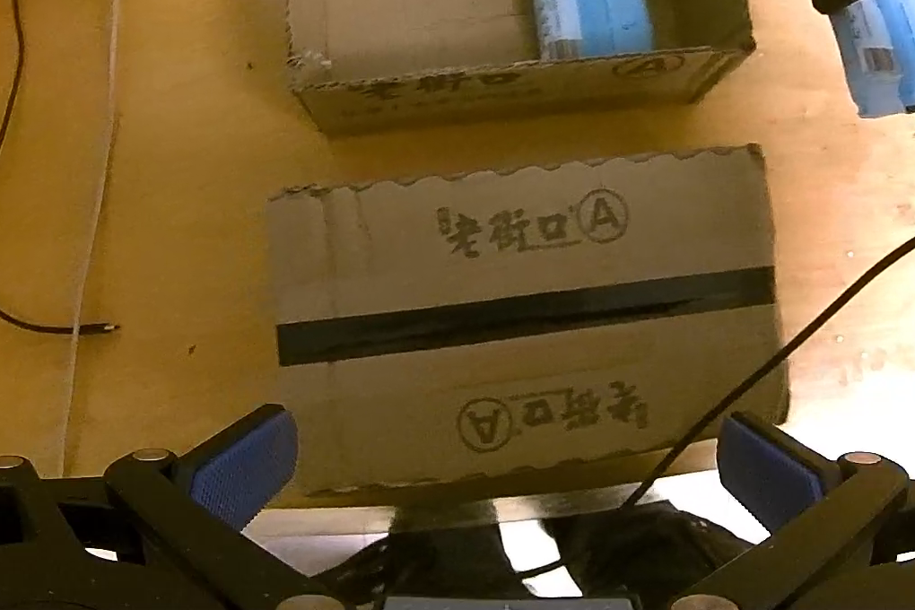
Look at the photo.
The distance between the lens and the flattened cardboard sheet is 27.7 cm.
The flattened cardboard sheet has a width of 12.5 cm.
